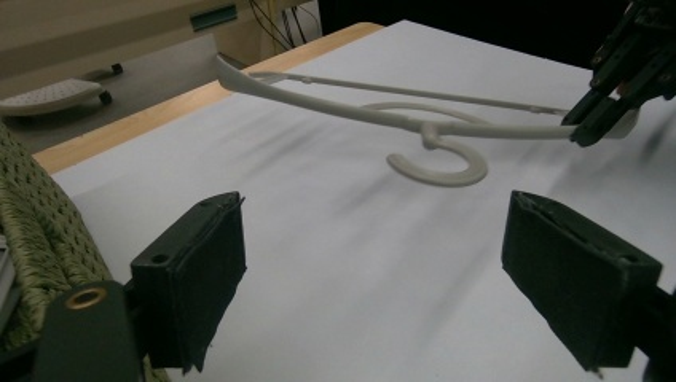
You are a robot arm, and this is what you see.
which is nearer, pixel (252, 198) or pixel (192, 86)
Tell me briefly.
Pixel (252, 198), it seems.
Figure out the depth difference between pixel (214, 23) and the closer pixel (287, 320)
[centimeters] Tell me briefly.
My estimate is 124.9 centimetres.
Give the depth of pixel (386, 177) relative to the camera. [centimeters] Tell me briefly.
Pixel (386, 177) sits about 34.5 centimetres away.
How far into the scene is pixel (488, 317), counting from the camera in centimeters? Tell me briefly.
Pixel (488, 317) sits about 23.9 centimetres away.
